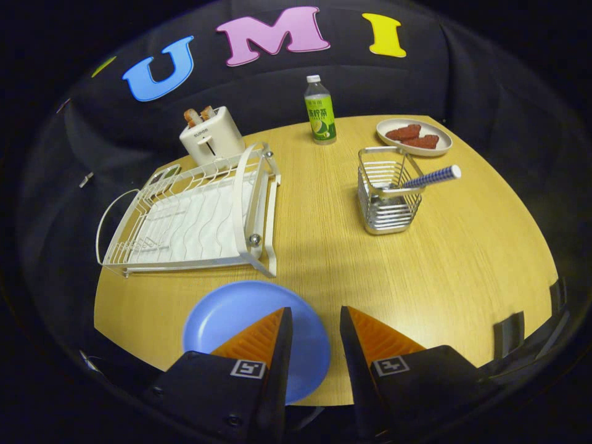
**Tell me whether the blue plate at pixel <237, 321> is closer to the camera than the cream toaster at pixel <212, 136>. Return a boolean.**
True

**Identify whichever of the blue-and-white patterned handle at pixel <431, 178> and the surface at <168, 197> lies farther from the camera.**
The surface at <168, 197>

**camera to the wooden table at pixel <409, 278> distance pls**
22.1 cm

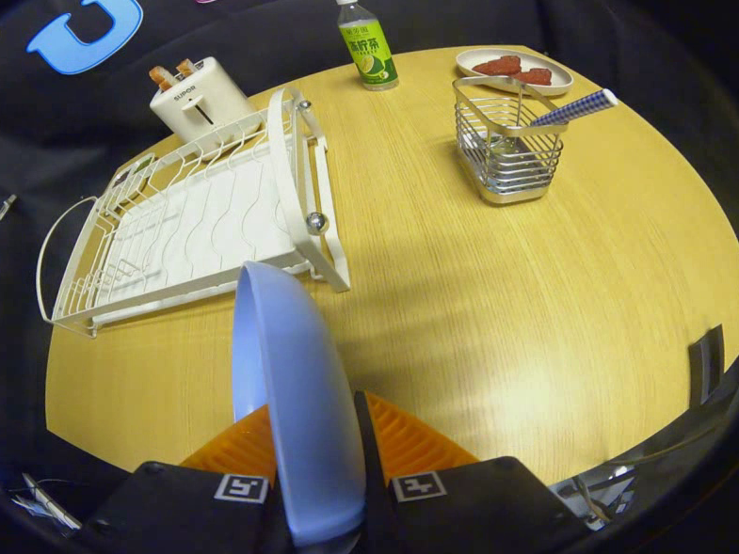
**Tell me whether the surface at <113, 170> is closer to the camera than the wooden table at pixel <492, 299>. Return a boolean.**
False

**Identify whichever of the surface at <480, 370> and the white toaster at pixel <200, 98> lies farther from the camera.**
The white toaster at pixel <200, 98>

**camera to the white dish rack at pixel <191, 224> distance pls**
34.2 cm

